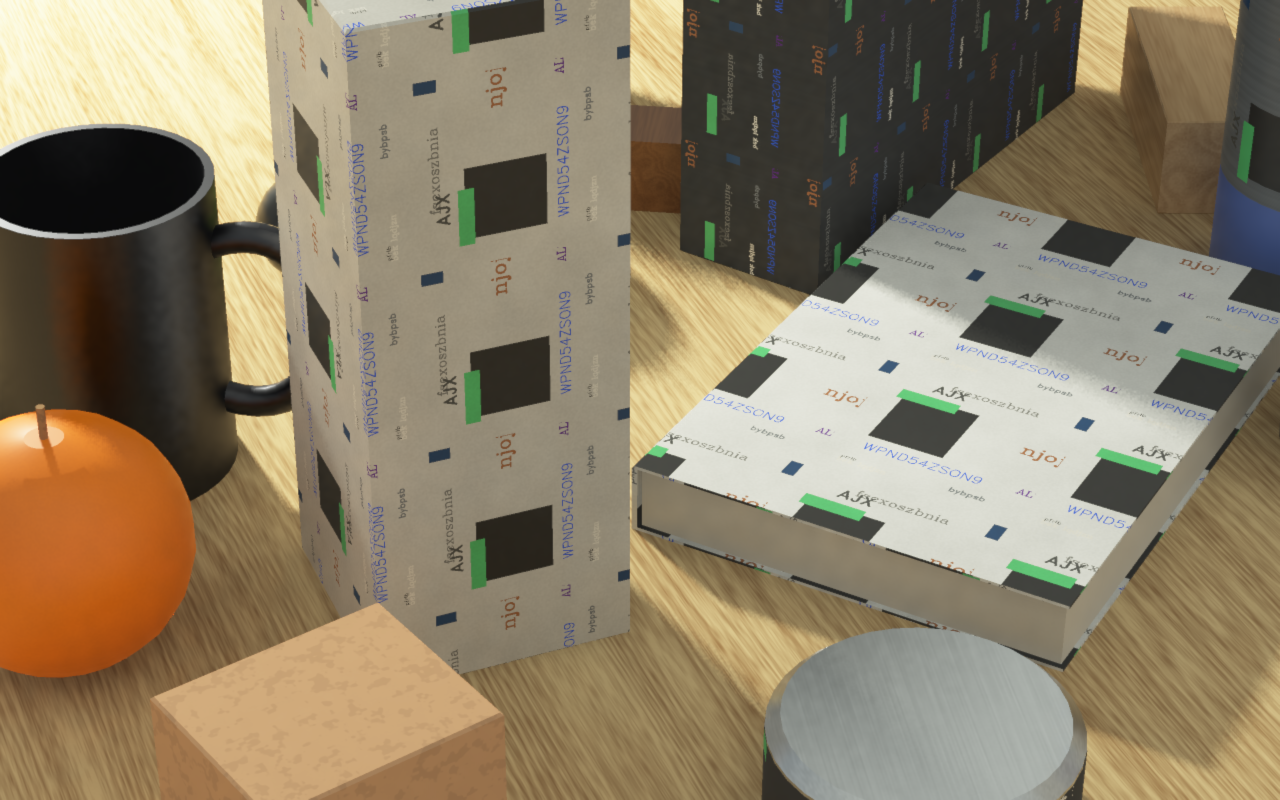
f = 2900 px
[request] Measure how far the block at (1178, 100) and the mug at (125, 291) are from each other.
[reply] Roughly 16.2 in
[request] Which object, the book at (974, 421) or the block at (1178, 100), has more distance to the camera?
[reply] The block
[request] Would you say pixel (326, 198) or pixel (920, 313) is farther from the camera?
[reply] Pixel (920, 313)
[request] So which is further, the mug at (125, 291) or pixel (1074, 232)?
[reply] Pixel (1074, 232)
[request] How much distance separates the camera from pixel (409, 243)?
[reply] Roughly 29.7 in
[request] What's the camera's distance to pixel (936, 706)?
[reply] Roughly 30.2 in
